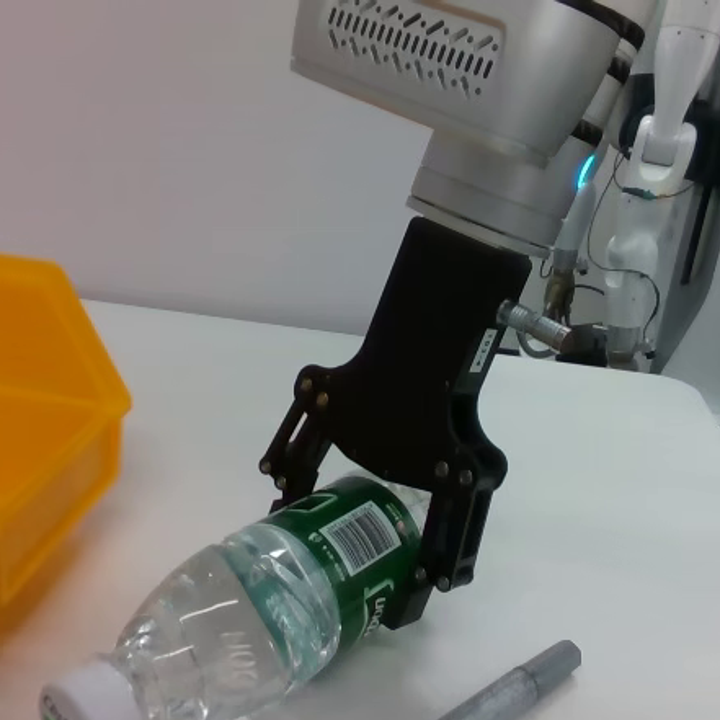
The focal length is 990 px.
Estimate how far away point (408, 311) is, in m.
0.344
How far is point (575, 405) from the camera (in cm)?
67.7
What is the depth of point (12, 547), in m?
0.360
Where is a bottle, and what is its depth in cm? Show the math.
Location: (255, 616)
Endpoints: (205, 550), (280, 697)
Apparent size = √((280 − 205)² + (697 − 550)²) = 165 px
Actual size ≈ 5.3 cm
Distance from the camera = focal length × actual size ÷ apparent size = 990 × 5.3 ÷ 165 = 31.8 cm
